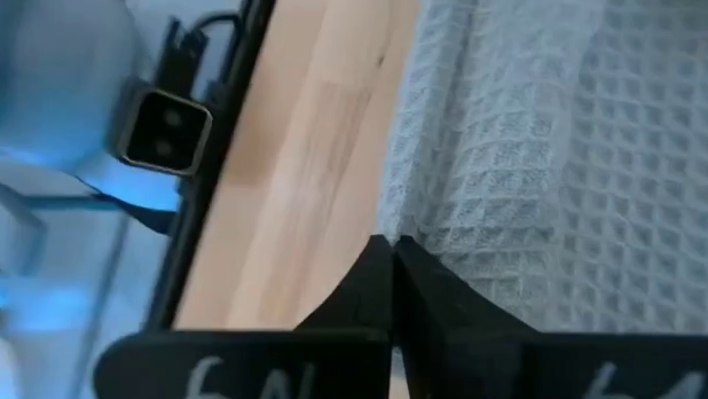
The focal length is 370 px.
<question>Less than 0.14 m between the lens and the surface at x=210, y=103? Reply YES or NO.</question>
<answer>NO</answer>
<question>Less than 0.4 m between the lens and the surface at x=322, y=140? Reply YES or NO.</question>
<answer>YES</answer>
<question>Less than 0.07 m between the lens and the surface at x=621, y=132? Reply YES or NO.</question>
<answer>NO</answer>
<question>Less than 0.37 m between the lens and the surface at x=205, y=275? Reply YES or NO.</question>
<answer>YES</answer>
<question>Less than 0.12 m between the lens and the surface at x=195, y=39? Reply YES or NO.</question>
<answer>NO</answer>
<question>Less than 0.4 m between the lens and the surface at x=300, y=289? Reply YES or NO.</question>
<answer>YES</answer>
